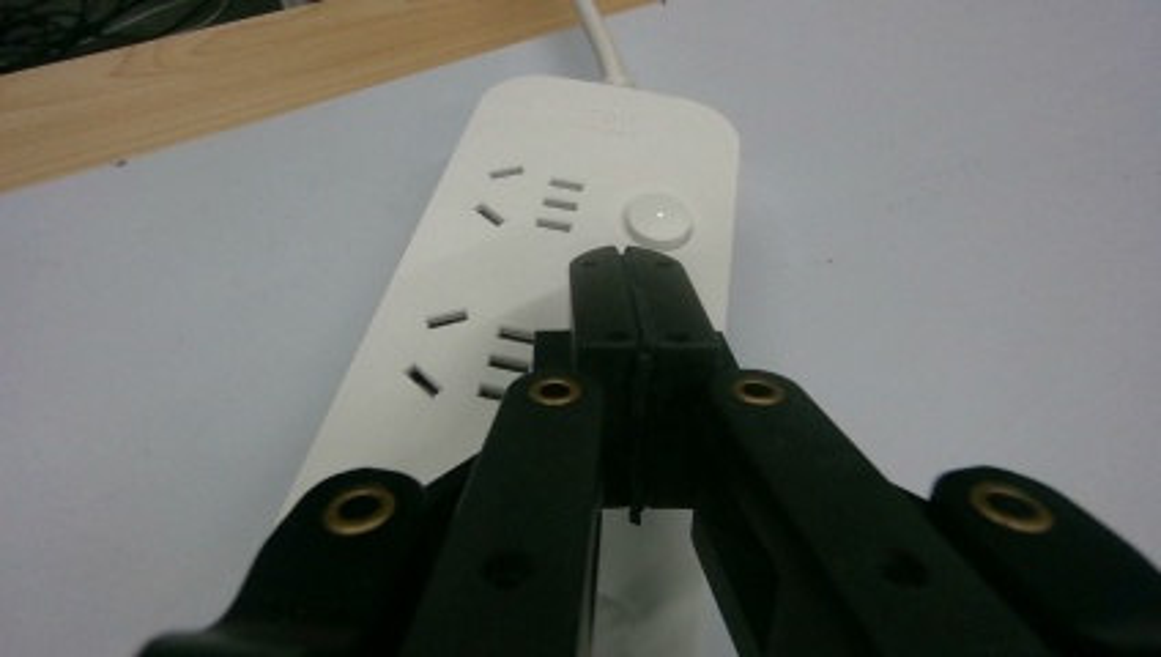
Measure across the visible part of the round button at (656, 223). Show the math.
Actual size: about 1.4 cm
Opposite edges: (628, 223), (691, 223)
Apparent size = 691 - 628 = 63 px
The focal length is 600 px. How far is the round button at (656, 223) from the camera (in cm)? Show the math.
Distance = focal length * actual size / apparent size = 600 * 1.4 / 63 = 13.3 cm
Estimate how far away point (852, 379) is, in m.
0.150
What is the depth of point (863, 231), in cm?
17.9
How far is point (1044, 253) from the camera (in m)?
0.178
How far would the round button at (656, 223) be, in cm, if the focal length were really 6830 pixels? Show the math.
Distance = focal length * actual size / apparent size = 6830 * 1.4 / 63 = 151.8 cm
